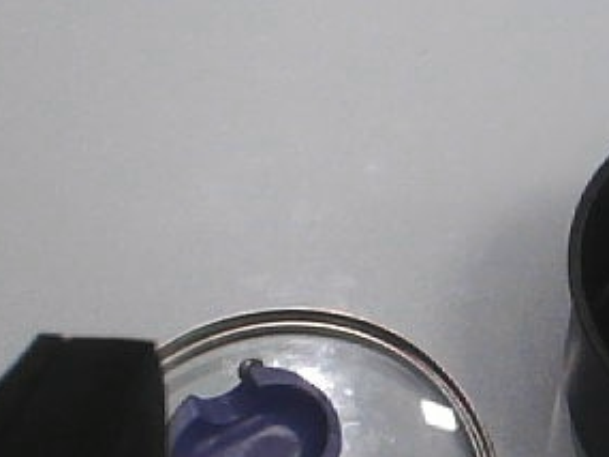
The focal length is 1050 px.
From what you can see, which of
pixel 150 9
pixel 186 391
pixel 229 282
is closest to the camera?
pixel 186 391

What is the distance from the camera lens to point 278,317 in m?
0.46

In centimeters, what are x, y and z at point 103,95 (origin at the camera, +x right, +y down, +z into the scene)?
(-10.2, -6.9, 55.6)

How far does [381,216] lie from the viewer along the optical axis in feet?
1.60

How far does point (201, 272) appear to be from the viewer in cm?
48.0

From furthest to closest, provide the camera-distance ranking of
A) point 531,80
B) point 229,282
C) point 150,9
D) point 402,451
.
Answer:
1. point 150,9
2. point 531,80
3. point 229,282
4. point 402,451

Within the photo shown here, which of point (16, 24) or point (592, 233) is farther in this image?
point (16, 24)

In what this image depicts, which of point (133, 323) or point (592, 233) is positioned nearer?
point (592, 233)

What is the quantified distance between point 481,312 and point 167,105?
202 mm

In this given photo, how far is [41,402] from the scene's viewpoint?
0.10m

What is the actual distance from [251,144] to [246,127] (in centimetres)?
1.2

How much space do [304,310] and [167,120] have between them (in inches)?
5.72

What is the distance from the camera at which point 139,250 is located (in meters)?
0.49

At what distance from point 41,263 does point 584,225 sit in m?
0.25

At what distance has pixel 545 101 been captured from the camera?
1.715ft

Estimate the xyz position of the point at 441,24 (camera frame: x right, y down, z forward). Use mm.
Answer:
(74, -112, 566)

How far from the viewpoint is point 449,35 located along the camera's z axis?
22.03 inches

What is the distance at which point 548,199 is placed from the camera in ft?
1.58

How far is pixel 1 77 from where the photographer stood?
0.57 m

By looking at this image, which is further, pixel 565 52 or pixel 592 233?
pixel 565 52

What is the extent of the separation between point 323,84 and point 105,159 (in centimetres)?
11.4

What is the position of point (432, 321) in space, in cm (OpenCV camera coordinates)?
(5.5, 4.0, 45.0)

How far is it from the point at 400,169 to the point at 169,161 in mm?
112
